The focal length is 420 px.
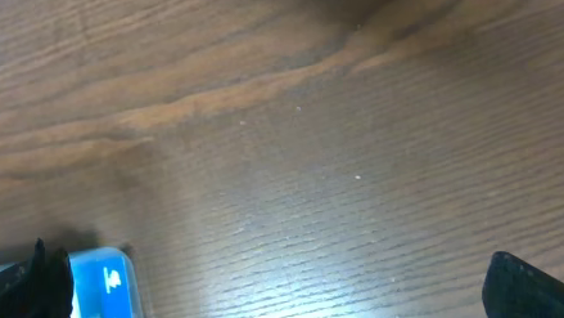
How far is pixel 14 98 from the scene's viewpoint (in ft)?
0.986

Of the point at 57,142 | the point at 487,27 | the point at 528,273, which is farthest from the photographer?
the point at 57,142

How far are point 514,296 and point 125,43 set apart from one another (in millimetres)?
272

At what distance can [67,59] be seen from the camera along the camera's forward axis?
291mm

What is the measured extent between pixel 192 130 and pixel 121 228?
8.4 cm

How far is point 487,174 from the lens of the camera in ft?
0.792

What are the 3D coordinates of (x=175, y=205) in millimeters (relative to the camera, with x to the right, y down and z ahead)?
(-71, 30, 279)

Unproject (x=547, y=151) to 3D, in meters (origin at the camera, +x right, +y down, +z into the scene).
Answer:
(0.150, -0.005, 0.235)

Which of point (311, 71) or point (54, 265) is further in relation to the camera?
point (311, 71)

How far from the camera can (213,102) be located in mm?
271

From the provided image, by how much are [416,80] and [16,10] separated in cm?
28.9

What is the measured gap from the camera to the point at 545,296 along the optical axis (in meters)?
0.078

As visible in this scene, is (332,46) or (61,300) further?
(332,46)

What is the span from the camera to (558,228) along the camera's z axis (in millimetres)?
236

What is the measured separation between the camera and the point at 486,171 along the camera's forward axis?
0.241 m

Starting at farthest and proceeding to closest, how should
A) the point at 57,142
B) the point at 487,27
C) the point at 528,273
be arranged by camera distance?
the point at 57,142 > the point at 487,27 > the point at 528,273

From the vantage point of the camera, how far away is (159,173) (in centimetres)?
28.0

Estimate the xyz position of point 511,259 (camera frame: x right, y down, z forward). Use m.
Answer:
(0.049, 0.021, 0.091)

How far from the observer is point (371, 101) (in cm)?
25.2

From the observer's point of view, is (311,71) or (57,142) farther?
(57,142)

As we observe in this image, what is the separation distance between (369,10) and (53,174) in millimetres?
244

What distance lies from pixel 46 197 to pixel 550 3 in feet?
1.142

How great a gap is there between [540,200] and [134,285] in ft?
0.842
